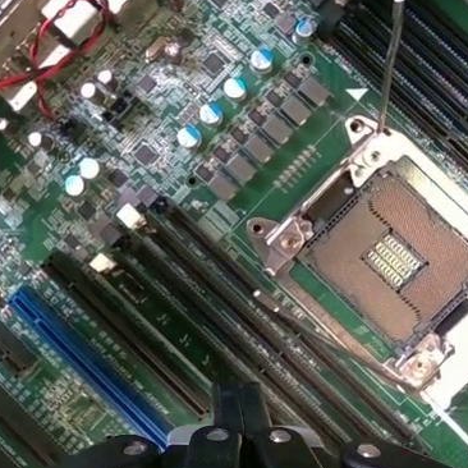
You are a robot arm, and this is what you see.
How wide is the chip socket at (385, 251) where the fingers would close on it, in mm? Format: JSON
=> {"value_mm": 58}
